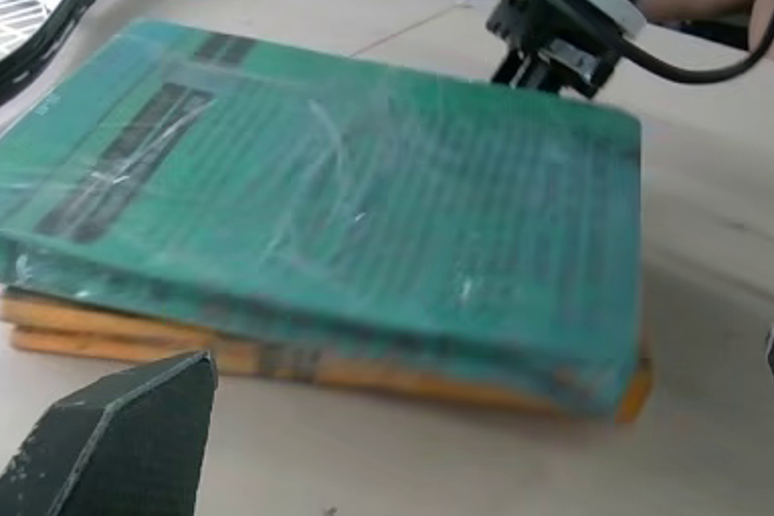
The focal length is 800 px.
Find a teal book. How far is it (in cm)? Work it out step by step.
Pixel: (239, 185)
Edges: (8, 130), (637, 270)
Size in the image = sqrt((637 - 8)**2 + (270 - 130)**2) = 644 px
Physical size ~ 23.9 cm
Depth = focal length * physical size / size in the image = 800 * 23.9 / 644 = 29.7 cm
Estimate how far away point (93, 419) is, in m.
0.072
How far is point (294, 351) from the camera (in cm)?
26.6
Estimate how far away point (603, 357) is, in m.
0.249
